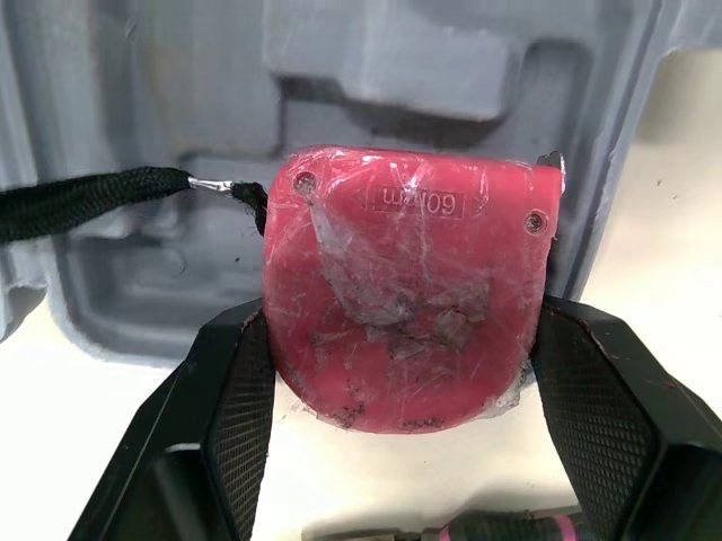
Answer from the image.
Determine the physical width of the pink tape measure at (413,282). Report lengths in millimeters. 55 mm
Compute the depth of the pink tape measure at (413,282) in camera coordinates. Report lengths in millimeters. 84 mm
